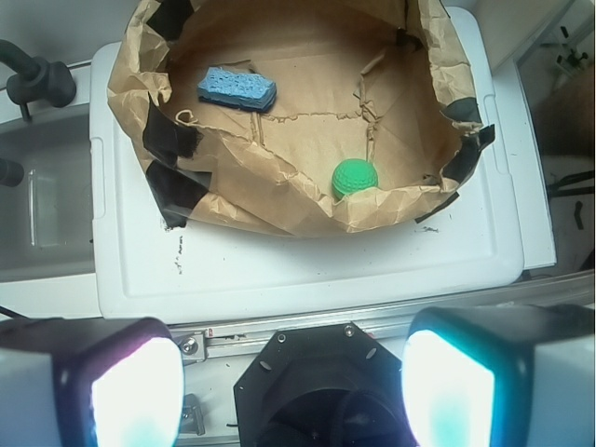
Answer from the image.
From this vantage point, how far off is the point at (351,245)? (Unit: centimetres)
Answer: 29.9 cm
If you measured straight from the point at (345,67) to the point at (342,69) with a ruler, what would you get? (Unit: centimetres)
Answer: 0.3 cm
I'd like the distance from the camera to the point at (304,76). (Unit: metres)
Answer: 0.296 m
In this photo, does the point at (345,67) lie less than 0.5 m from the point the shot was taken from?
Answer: Yes
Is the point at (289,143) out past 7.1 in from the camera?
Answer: Yes
